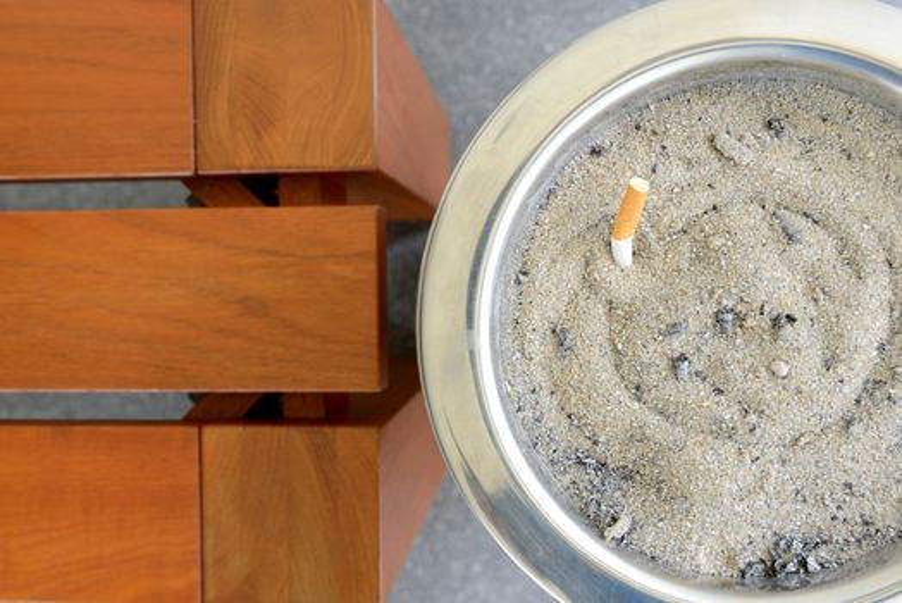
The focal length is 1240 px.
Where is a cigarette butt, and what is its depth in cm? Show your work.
Position in the image: (629, 221)
Edge pixels: (617, 264), (639, 178)
Size in the image = √((639 − 617)² + (264 − 178)²) = 89 px
Real size ≈ 3.4 cm
Depth = focal length × real size ÷ size in the image = 1240 × 3.4 ÷ 89 = 47.4 cm
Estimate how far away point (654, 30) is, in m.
0.482
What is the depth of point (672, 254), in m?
0.510
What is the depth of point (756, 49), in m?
0.474
